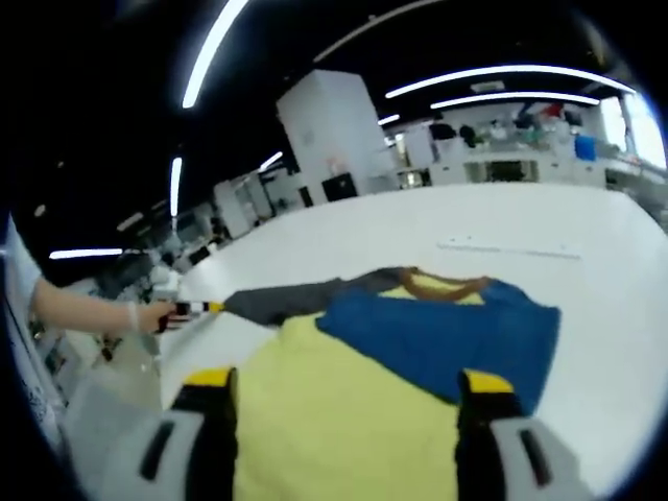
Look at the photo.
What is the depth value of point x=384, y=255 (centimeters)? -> 45.9 cm
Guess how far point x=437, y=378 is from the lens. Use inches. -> 6.9 in
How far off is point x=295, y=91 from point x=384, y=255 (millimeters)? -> 3261 mm
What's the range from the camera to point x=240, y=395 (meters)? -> 0.231 m
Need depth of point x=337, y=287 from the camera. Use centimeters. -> 39.5 cm
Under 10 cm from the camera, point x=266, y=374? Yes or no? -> No
